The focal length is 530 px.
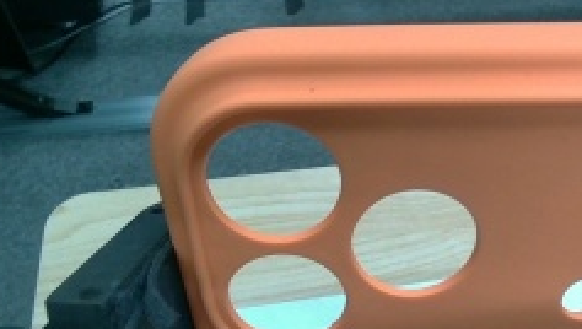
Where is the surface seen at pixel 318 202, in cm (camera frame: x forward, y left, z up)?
(35.9, -1.9, -2.6)

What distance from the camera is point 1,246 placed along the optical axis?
43.94 inches

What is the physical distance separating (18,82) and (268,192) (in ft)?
3.95

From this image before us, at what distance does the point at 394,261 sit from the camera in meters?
0.33

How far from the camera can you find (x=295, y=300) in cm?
29.9

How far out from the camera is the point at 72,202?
370 mm

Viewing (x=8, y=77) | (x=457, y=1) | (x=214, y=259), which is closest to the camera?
(x=214, y=259)

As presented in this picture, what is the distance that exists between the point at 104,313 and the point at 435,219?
1.004 feet

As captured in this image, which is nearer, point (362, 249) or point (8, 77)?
point (362, 249)

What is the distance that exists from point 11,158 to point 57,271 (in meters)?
1.01

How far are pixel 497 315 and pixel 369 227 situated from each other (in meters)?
0.27

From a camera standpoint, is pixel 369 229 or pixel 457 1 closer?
pixel 369 229

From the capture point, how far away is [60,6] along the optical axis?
138.4 cm

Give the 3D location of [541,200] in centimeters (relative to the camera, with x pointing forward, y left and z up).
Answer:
(6.8, -3.4, -0.5)

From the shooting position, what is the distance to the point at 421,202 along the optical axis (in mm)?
355

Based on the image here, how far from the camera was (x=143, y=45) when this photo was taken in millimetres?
1446

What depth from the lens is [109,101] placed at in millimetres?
1320

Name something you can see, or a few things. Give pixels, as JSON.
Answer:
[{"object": "orange phone case", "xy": [435, 290]}]
